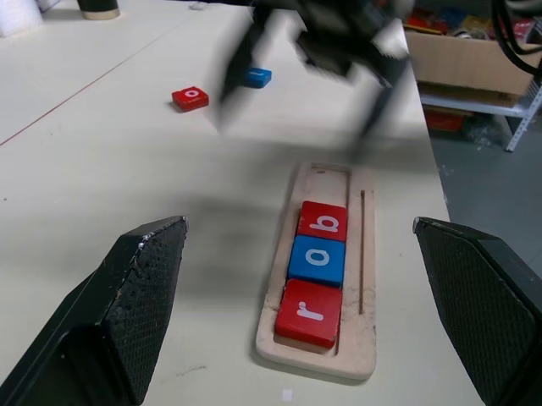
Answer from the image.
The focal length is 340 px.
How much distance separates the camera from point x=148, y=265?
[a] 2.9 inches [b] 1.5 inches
a
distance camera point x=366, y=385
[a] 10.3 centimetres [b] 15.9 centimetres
b
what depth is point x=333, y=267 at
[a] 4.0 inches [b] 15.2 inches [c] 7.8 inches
c
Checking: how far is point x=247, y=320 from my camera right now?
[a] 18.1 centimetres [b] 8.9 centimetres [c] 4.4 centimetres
a
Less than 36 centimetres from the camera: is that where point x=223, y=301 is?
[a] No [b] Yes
b
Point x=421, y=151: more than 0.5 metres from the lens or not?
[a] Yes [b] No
b
